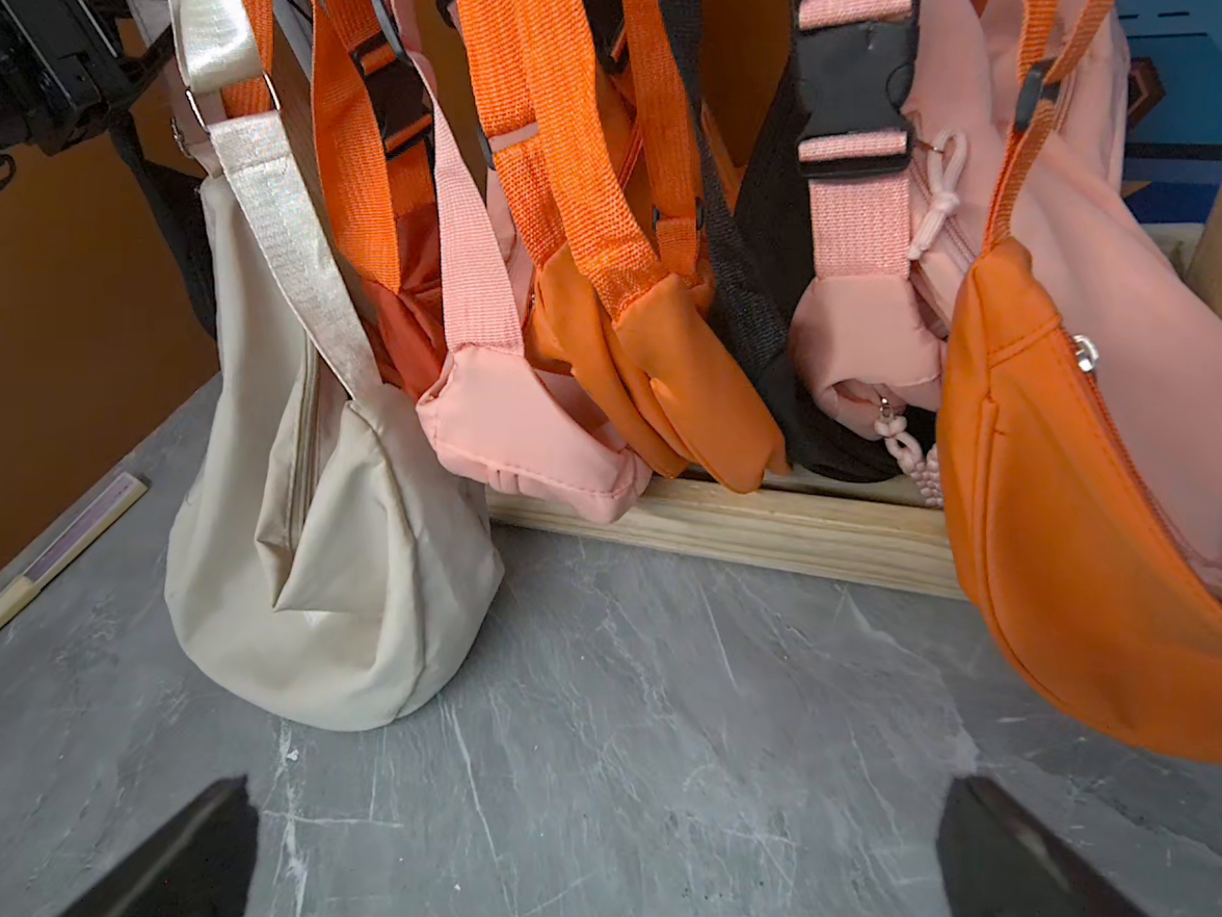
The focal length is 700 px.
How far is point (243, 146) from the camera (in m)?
0.348
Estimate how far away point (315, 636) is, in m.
0.420
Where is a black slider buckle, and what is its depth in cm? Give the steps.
Location: (859, 57)
Edges: (796, 62), (914, 64)
Span in pixels = √((914 - 796)² + (64 - 62)²) = 118 px
Physical span ≈ 3.9 cm
Depth = focal length × physical span / span in pixels = 700 × 3.9 / 118 = 23.1 cm
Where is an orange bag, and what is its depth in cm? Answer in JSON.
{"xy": [1101, 611], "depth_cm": 20.2}
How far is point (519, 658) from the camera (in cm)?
42.1
